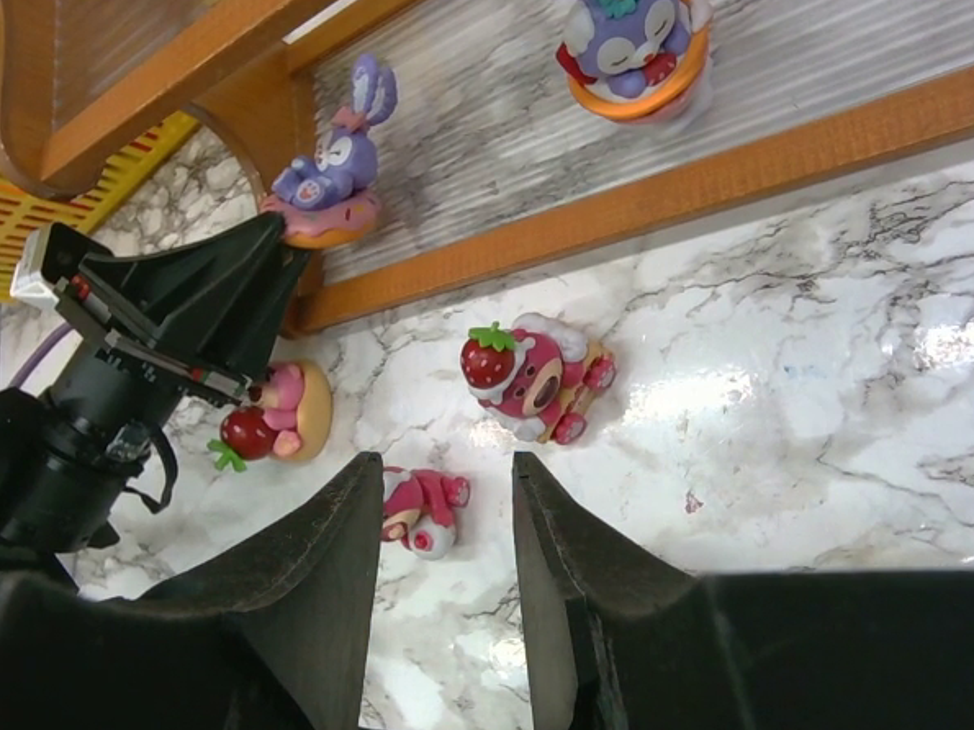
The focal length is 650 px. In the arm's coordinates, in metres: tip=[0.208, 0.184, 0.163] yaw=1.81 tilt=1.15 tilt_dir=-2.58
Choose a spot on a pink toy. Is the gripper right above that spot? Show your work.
Pink toy: at (423, 496)
Going straight down, the gripper lands at: (665, 478)
Error right in the image ≈ -0.107 m
Error up in the image ≈ -0.006 m
Image right, in the arm's axes = (cos(yaw), sin(yaw)) = (cos(1.81), sin(1.81)) = (-0.237, 0.972)
Image up, in the arm's axes = (-sin(yaw), cos(yaw)) = (-0.972, -0.237)
Move = error right × image right + error up × image up = -0.107 × (-0.237, 0.972) + (-0.006) × (-0.972, -0.237) = (0.031, -0.103) m
Goal = tip + move = (0.208, 0.184) + (0.031, -0.103) = (0.239, 0.081) m
Length of the move = √(0.031² + (-0.103)²) = 0.108 m
Lined up (within 0.02 m)? 0.108 ≥ 0.02, so no
